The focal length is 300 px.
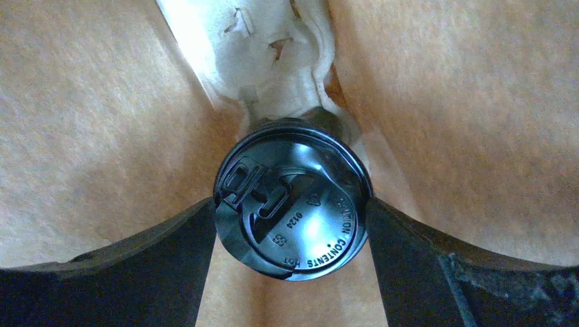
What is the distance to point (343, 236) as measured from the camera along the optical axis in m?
0.14

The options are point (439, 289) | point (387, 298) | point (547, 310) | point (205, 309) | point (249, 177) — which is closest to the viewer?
point (547, 310)

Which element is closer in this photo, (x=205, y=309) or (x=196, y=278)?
(x=196, y=278)

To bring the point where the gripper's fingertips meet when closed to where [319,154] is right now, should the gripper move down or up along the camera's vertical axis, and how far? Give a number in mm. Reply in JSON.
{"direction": "up", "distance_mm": 24}

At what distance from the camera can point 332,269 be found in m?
0.14

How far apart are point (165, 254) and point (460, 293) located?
0.08 m

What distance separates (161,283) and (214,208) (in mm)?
59

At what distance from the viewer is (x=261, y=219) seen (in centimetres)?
13.8

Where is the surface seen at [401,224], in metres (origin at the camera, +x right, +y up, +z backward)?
(0.038, -0.020, -0.104)

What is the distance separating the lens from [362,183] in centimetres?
13.7

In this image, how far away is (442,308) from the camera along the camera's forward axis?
72 mm

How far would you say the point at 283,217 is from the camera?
0.451 feet

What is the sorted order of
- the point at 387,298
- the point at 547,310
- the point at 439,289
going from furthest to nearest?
the point at 387,298
the point at 439,289
the point at 547,310

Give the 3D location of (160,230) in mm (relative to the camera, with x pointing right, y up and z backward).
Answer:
(-45, -21, -99)

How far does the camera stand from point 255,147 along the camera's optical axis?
0.13m

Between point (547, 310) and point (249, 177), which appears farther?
point (249, 177)

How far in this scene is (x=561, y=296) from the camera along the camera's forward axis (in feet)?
0.14

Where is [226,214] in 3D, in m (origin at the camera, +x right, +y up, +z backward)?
(-0.031, -0.023, -0.140)

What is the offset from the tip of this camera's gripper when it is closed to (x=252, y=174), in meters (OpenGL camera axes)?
(-0.017, 0.015, 0.014)

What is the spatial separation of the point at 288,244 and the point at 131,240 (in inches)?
2.77

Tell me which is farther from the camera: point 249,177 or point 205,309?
point 205,309

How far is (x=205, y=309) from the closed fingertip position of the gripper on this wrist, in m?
0.09

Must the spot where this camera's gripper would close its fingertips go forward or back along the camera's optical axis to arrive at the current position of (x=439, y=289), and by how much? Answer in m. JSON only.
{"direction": "back", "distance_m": 0.075}

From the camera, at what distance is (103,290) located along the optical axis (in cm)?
6.0

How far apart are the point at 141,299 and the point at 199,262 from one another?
0.04 m

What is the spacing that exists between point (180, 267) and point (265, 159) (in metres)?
0.06

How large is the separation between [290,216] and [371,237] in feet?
0.13
